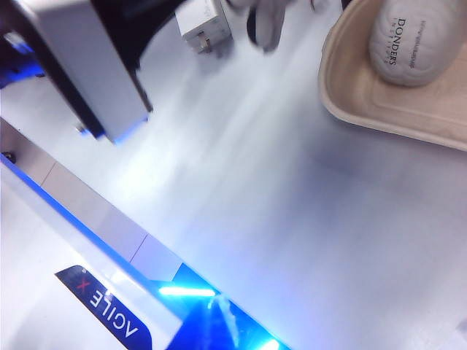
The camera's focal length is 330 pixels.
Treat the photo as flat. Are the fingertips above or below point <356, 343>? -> In the photo, the fingertips are above point <356, 343>.
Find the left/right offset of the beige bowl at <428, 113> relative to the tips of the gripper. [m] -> The lateral shift required before the jaws line up with the beige bowl at <428, 113> is 0.151 meters right.
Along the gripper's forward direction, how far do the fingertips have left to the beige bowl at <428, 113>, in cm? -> The approach-axis offset between the TCP and the beige bowl at <428, 113> is 18.2 centimeters.
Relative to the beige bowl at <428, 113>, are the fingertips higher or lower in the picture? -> The fingertips are lower in the picture.
